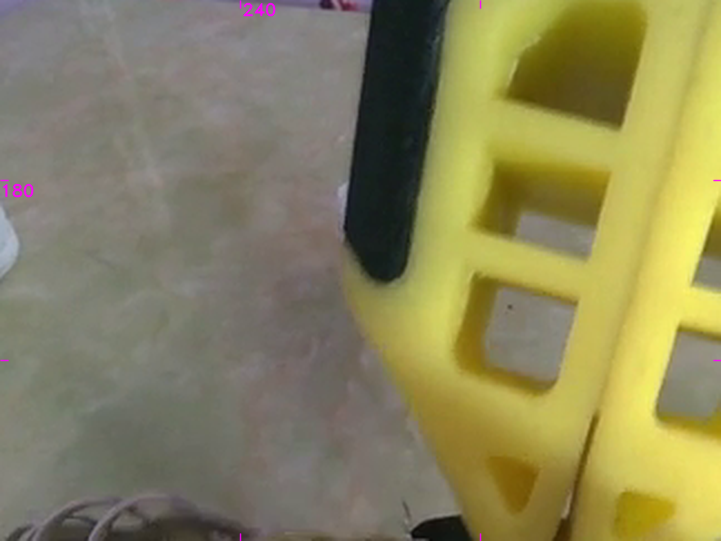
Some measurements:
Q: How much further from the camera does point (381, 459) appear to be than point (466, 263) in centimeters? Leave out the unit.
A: 24.7
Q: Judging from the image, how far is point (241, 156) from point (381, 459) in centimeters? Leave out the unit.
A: 25.9
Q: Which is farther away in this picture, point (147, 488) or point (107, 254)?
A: point (107, 254)
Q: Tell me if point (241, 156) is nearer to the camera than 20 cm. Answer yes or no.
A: no
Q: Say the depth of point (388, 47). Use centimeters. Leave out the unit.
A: 7.0
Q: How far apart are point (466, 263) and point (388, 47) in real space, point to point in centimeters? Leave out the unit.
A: 1.8
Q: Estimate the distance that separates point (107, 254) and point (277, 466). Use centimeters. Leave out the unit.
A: 17.8
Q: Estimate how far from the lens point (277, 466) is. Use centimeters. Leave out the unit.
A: 32.3
